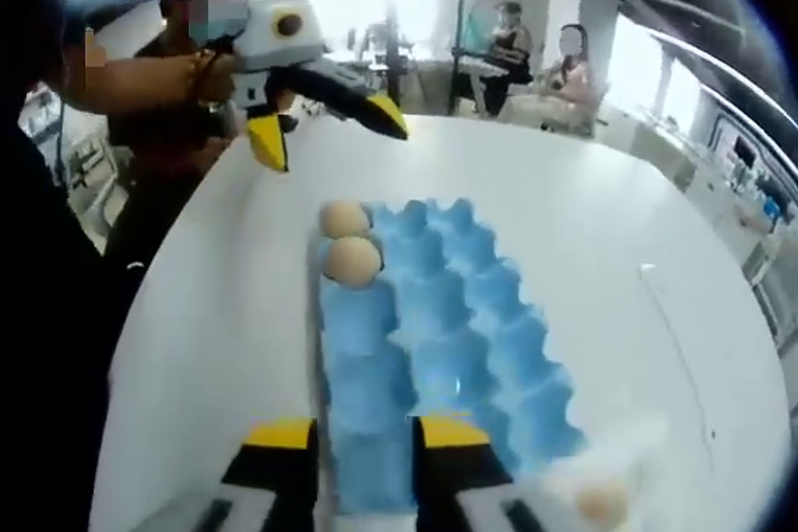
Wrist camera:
More than 0.9 inches wide: is that true of the tan egg near (354,257)? Write 1 for yes and 0 for no.
1
how far away is the tan egg near (354,257) from the camera in this shot
Along the camera's viewing axis, the tan egg near (354,257) is 7.4 inches out.
